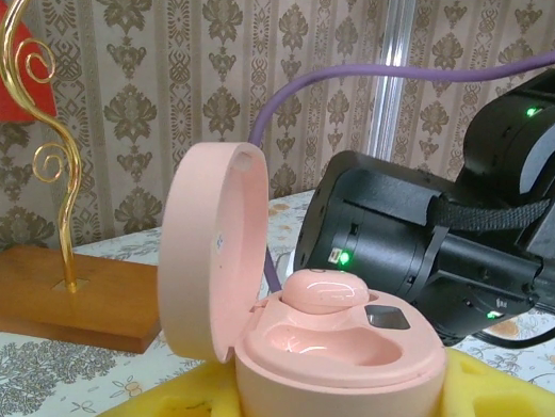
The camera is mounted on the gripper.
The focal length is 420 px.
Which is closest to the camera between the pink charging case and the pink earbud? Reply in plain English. The pink charging case is the nearer one.
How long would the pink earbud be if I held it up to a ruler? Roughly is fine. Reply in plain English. My estimate is 19 millimetres.
